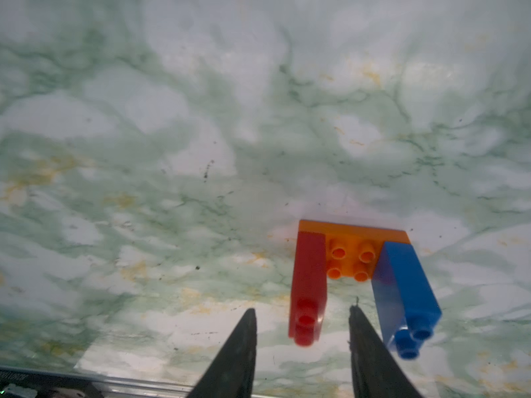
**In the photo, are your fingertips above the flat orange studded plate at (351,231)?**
No.

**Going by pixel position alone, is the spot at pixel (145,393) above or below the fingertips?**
The spot at pixel (145,393) appears below the fingertips in the picture.

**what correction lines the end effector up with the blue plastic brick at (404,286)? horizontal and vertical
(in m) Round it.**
That's 0.04m right and 0.01m up.

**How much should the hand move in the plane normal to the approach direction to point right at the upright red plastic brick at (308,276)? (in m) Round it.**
Move the gripper 0.00m right and 0.01m up.

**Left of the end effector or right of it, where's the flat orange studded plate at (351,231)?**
right

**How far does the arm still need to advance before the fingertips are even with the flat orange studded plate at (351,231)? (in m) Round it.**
0.04m from the fingertips.

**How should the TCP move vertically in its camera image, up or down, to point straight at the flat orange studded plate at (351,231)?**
Up from the camera's view.

